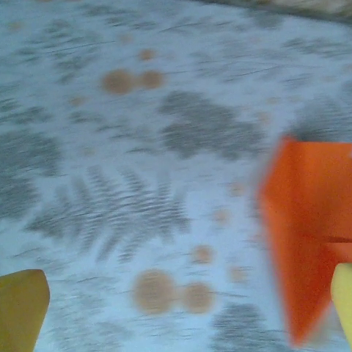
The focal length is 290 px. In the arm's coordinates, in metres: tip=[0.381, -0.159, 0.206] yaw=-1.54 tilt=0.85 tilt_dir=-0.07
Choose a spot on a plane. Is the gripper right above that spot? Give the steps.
Plane: at (317, 220)
Spot straight below the gripper: (165, 290)
Gap right in the picture ≈ 0.154 m
Gap up in the picture ≈ 0.065 m
Picture right, in the arm's axes = (cos(yaw), sin(yaw)) = (cos(-1.54), sin(-1.54)) = (0.031, -1.000)
Picture up, in the arm's axes = (-sin(yaw), cos(yaw)) = (1.000, 0.031)
Move = gap right * picture right + gap up * picture up = 0.154 * (0.031, -1.000) + 0.065 * (1.000, 0.031) = (0.070, -0.152) m
Target = tip + move = (0.381, -0.159) + (0.070, -0.152) = (0.451, -0.311) m
Length of the move = sqrt(0.070^2 + (-0.152)^2) = 0.167 m
Lined up (within 0.02 m)? 0.167 >= 0.02, so no
